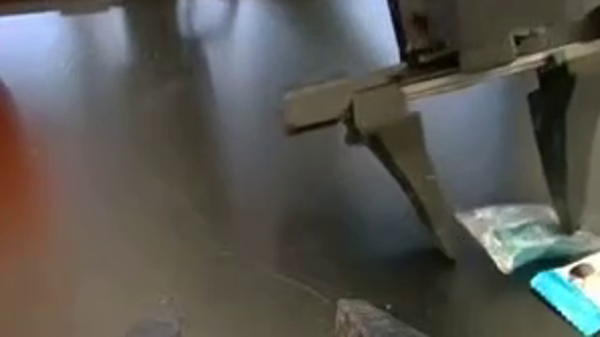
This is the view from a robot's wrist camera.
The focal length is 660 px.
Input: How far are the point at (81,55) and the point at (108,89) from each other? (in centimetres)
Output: 6.0 centimetres
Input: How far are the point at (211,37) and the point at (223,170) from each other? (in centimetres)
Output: 16.2 centimetres
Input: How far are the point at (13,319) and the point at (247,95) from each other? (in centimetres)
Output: 21.7 centimetres
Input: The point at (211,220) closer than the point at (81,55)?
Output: yes
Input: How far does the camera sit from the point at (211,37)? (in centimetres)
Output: 50.5 centimetres
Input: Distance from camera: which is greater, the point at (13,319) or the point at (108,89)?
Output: the point at (108,89)
